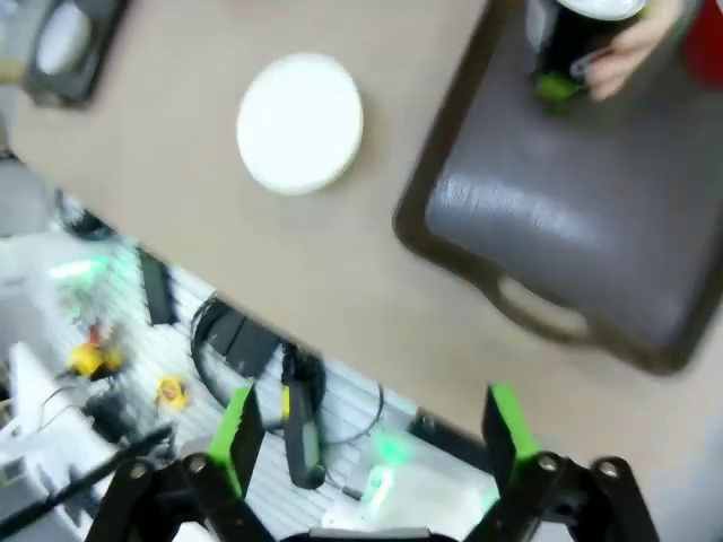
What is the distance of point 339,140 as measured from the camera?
0.988ft

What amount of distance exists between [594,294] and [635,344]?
5.9 centimetres

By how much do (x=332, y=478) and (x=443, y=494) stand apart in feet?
0.62

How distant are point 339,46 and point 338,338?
276 mm

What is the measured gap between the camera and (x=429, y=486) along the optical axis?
476mm

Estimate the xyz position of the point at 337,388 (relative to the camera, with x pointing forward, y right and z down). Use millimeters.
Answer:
(561, -36, 154)

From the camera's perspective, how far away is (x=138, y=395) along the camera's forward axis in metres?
0.71

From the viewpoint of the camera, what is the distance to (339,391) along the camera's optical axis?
560 mm

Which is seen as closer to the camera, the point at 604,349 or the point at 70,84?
the point at 604,349

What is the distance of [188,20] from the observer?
15.42 inches

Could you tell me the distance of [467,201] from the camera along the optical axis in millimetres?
323

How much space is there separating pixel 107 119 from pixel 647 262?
64.4 cm

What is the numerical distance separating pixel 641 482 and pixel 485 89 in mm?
402

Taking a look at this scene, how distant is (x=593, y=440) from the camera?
31.8cm

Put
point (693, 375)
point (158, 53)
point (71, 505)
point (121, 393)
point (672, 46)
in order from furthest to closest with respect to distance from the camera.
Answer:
point (71, 505) → point (121, 393) → point (158, 53) → point (693, 375) → point (672, 46)

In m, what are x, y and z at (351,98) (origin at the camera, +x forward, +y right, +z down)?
(0.293, -0.008, -0.139)

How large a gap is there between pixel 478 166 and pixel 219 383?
523 millimetres

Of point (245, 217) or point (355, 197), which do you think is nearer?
point (355, 197)

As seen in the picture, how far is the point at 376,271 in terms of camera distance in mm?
361

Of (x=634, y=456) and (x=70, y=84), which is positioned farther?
(x=70, y=84)

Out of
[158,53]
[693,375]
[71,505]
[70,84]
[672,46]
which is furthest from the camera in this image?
[71,505]

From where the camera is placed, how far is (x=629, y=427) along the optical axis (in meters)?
0.30

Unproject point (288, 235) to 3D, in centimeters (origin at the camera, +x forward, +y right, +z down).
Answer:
(38.5, -7.1, -4.2)
